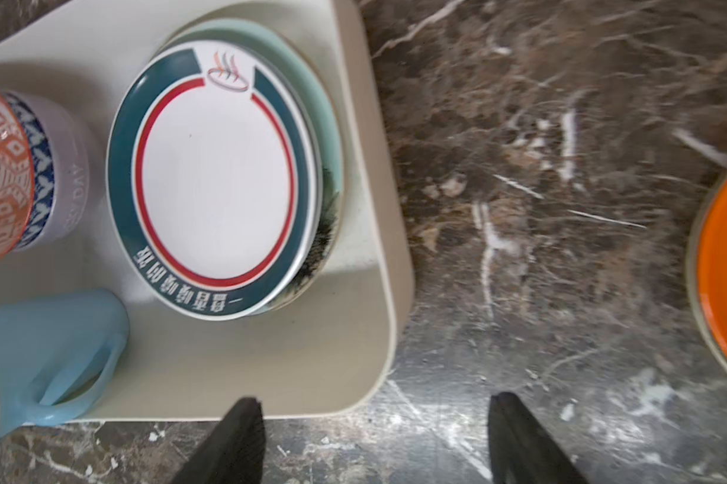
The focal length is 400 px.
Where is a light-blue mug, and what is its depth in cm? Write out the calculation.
Pixel: (37, 361)
Opposite edges: (12, 303), (49, 427)
Apparent size = √((49 - 12)² + (427 - 303)²) = 129 px
Actual size ≈ 9.4 cm
Depth = focal length · actual size / apparent size = 400 · 9.4 / 129 = 29.1 cm
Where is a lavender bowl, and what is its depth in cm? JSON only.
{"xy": [70, 182], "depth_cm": 29.3}
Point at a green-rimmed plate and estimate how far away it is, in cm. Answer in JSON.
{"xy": [215, 182], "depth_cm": 29.4}
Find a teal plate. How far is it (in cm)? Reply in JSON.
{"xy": [319, 103], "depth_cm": 25.2}
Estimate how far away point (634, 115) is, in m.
0.222
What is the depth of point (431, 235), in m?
0.265
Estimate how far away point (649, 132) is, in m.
0.220
